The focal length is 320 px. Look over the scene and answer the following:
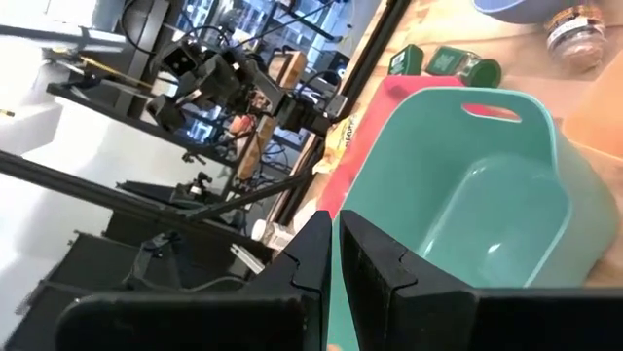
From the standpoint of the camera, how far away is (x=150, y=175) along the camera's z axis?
333.8 cm

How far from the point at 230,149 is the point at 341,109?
5.115 ft

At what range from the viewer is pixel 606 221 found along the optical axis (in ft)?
0.695

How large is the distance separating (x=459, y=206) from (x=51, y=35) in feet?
10.607

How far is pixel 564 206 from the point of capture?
10.27 inches

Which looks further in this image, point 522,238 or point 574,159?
point 522,238

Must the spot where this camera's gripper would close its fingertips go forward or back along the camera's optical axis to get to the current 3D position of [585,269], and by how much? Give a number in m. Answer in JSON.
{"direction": "forward", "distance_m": 0.109}

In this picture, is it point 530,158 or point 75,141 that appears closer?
point 530,158

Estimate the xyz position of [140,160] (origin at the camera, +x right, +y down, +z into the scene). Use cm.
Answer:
(-177.8, -14.5, 330.7)

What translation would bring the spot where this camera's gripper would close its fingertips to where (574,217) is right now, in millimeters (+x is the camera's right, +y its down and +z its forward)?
(146, 7, 77)

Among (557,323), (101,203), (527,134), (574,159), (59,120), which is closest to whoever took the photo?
(557,323)

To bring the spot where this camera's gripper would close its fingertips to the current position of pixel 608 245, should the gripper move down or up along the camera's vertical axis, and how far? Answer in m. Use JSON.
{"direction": "down", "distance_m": 0.032}

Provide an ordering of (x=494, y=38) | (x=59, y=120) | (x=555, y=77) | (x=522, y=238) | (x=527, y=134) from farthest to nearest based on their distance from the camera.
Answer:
(x=59, y=120) > (x=494, y=38) > (x=555, y=77) > (x=522, y=238) > (x=527, y=134)

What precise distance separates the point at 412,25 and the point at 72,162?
3.967 m

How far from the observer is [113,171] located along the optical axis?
3.289m

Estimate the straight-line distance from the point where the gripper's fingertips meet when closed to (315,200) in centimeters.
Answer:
54.4

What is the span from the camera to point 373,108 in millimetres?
513

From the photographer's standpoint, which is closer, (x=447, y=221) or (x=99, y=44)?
(x=447, y=221)

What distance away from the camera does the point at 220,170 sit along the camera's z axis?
2.182 metres

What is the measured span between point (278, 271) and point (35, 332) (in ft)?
11.532

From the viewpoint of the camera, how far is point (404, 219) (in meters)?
0.364

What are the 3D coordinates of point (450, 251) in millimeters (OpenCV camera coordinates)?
(151, 83, 343)

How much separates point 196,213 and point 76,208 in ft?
10.950

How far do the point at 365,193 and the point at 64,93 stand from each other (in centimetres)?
181.1

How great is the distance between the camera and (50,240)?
328.1 cm

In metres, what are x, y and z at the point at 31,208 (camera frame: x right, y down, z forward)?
(-2.809, 0.341, 3.163)

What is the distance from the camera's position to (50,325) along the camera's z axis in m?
2.568
